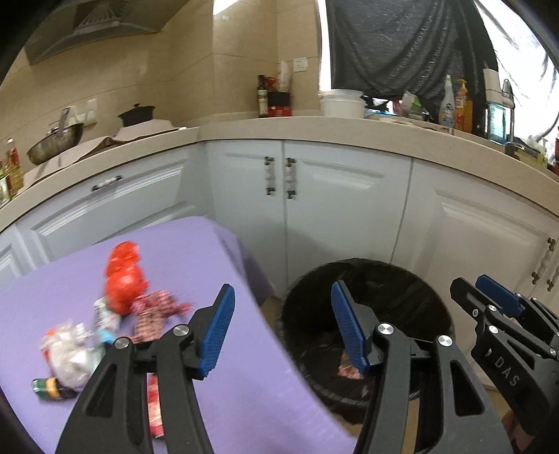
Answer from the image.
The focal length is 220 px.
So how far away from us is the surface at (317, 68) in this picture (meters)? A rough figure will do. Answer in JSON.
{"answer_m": 0.85}
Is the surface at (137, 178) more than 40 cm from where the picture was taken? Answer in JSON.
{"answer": true}
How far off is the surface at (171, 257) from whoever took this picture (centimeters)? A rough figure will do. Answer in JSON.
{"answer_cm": 28}
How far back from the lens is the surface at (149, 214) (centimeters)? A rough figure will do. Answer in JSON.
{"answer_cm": 68}
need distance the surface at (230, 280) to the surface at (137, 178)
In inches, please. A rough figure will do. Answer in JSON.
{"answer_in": 24}
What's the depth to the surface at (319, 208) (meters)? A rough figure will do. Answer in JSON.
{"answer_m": 0.57}
